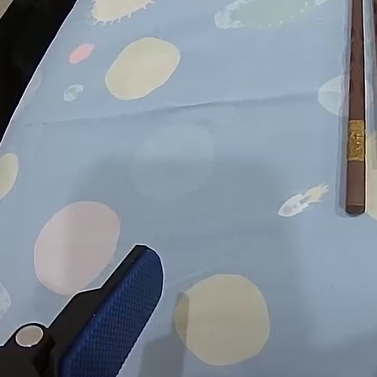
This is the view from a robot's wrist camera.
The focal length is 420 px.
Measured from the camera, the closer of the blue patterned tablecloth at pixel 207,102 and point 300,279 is point 300,279.
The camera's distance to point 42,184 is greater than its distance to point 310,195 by 0.063 m.
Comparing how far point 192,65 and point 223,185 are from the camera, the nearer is point 223,185.
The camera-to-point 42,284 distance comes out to 0.188 m.
